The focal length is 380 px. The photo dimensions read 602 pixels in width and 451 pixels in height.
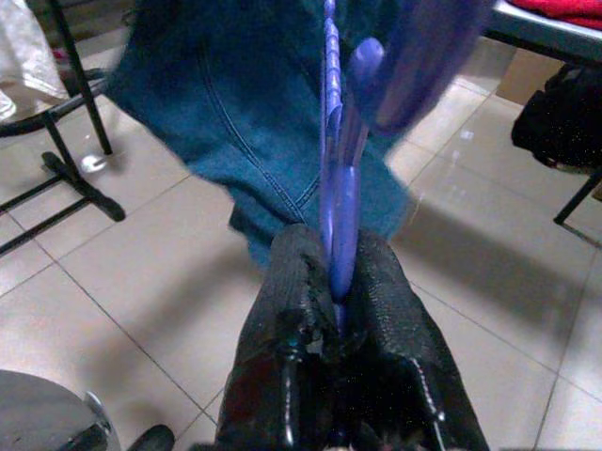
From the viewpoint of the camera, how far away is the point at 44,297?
896mm

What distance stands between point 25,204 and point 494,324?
4.311 feet

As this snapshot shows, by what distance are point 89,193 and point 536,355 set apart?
1231 millimetres

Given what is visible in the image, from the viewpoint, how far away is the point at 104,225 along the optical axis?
41.13 inches

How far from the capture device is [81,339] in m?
0.833

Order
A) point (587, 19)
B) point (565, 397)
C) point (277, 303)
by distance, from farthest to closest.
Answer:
1. point (565, 397)
2. point (587, 19)
3. point (277, 303)

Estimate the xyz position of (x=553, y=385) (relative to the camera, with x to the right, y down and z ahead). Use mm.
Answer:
(556, 356, 815)

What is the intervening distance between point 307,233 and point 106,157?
1.329 meters

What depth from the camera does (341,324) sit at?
6.8 centimetres

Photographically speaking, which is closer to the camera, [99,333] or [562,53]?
[562,53]

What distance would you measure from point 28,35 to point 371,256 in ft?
3.026

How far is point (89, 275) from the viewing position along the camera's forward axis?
0.937 metres

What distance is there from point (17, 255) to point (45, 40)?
1.802 feet

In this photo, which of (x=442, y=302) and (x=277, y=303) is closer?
(x=277, y=303)

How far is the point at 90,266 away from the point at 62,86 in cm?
43.0

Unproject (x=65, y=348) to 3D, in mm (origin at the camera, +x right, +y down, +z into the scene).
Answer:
(-509, 274, 820)

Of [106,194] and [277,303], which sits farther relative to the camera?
[106,194]

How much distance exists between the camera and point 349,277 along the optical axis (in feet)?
0.234

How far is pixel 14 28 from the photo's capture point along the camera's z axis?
70.8 centimetres

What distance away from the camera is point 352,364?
2.39 inches

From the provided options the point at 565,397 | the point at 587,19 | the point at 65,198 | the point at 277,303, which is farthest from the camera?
the point at 65,198

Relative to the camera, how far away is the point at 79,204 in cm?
108.6

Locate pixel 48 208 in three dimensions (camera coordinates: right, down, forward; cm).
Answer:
(-72.5, -4.3, 108.8)
